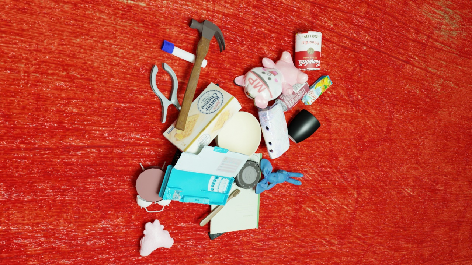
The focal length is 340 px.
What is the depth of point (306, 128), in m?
1.115
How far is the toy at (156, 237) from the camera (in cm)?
96.5
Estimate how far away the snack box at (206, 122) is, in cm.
95.0
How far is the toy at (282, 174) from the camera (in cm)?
112.8
